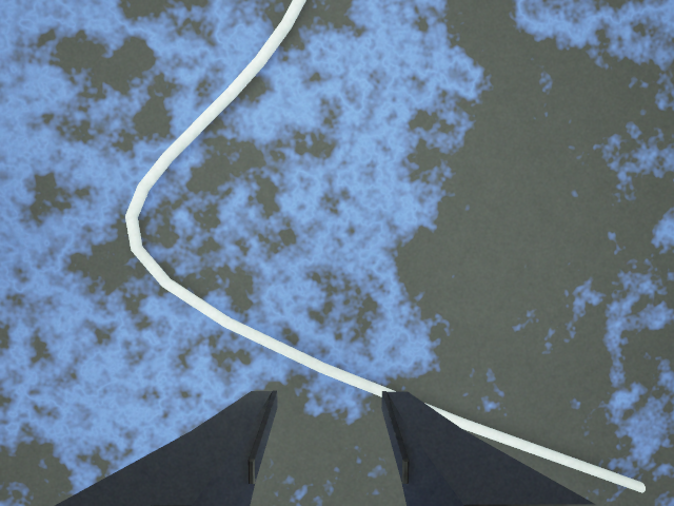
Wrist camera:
The z-distance from the camera to the surface at (47, 245) is 14.2 cm.
The z-distance from the camera to the surface at (496, 333) is 15.5 cm.
The z-distance from the camera to the surface at (555, 153) is 15.1 cm.
The z-distance from the camera to the surface at (74, 94) is 13.9 cm.
The z-distance from the camera to the surface at (440, 245) is 15.1 cm.
